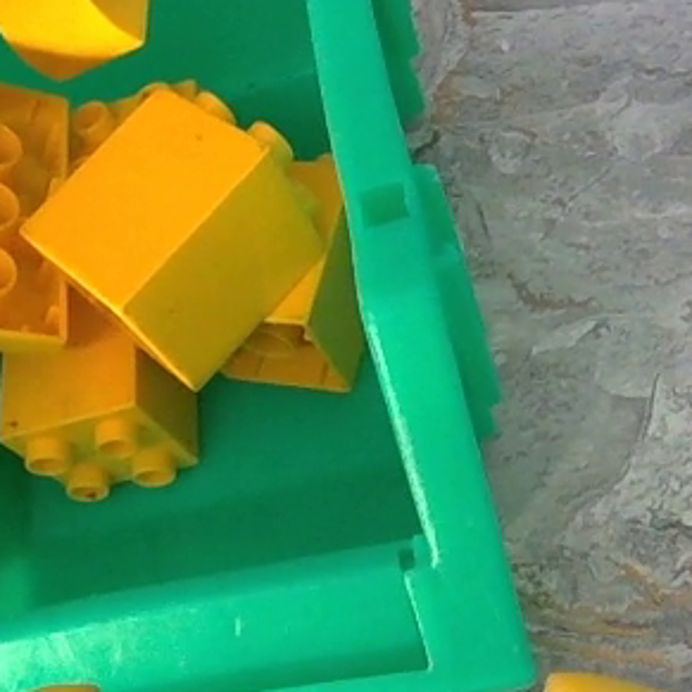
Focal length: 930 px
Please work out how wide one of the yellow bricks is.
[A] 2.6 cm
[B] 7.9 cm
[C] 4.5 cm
C
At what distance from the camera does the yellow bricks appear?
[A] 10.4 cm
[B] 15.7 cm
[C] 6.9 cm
B
